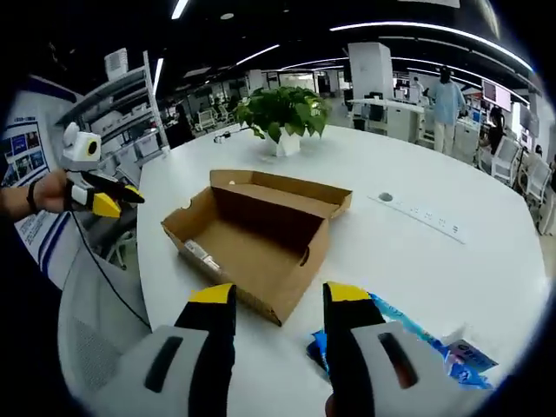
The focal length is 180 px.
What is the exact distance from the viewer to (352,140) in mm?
799

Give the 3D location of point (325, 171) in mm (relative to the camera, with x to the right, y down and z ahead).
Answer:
(151, -111, 577)

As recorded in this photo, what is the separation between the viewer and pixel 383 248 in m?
0.300

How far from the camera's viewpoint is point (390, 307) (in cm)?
17.9

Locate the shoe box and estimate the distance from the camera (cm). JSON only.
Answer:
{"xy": [261, 243], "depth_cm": 36.0}

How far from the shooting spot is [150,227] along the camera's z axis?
1.562ft

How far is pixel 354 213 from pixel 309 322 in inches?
10.33

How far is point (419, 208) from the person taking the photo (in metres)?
0.360

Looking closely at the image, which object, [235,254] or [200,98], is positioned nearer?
[235,254]

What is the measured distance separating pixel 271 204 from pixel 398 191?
0.362m

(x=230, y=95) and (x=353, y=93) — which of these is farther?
(x=230, y=95)

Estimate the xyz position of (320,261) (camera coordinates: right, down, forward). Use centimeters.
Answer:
(6.6, 9.0, 28.1)

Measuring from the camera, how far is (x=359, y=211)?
15.57 inches

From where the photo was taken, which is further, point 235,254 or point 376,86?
point 376,86

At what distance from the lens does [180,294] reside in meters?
0.280

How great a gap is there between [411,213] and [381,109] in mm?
4428

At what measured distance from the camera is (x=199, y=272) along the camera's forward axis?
1.057 ft

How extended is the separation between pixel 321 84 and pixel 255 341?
6.780 metres
